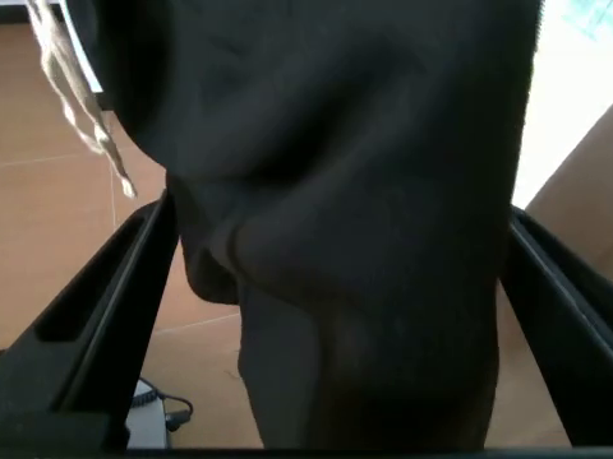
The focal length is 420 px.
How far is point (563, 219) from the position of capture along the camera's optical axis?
2.140ft

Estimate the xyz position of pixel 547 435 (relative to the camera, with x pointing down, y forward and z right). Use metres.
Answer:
(0.416, 0.826, 0.485)

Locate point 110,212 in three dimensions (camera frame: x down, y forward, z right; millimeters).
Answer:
(-59, 1385, -668)

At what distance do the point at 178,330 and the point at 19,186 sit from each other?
79.7 cm

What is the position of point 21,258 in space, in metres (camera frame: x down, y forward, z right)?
(0.088, 1.228, -0.873)

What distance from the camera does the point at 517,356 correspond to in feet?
2.466

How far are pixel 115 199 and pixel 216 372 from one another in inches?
28.20

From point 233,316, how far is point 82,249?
0.532 m

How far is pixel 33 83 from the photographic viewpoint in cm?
175.2

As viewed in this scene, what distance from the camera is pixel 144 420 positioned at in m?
0.804

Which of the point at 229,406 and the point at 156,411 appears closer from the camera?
the point at 156,411

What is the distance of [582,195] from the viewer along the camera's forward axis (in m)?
0.615

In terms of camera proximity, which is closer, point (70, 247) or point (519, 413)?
point (519, 413)

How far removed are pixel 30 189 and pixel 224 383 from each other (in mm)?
970

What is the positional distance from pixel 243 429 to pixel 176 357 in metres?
0.266

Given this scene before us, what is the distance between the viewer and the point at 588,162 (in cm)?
58.4

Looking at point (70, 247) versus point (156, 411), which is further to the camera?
point (70, 247)

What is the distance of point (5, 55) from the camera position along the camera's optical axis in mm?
1853

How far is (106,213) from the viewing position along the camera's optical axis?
54.28 inches

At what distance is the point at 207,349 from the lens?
1.152 meters

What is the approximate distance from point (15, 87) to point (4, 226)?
31.23 inches
